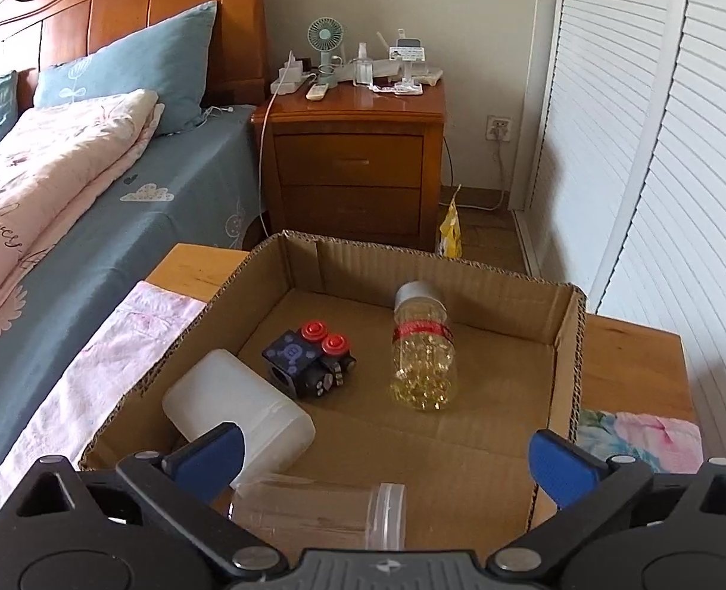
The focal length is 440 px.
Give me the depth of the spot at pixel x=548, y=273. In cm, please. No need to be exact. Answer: Approx. 117 cm
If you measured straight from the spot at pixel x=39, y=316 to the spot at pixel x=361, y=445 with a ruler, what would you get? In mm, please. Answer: Approx. 569 mm
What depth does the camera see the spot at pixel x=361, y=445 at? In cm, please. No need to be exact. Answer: Approx. 28 cm
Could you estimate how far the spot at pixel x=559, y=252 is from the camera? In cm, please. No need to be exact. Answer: Approx. 109 cm
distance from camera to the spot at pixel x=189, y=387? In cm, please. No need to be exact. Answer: Approx. 26 cm
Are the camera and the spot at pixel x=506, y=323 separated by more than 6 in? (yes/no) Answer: Yes
